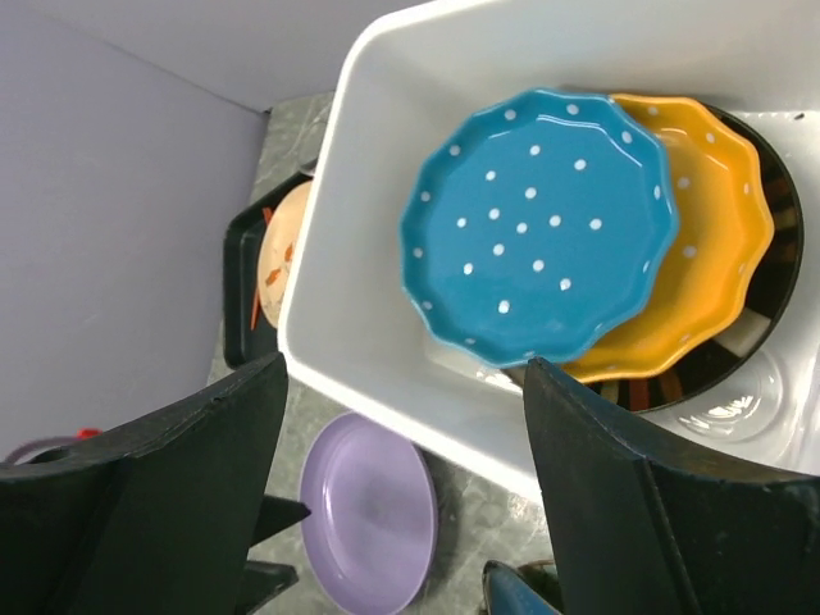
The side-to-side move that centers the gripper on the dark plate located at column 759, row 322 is 19.5cm to the right.
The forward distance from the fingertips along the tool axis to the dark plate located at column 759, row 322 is 9.2cm.
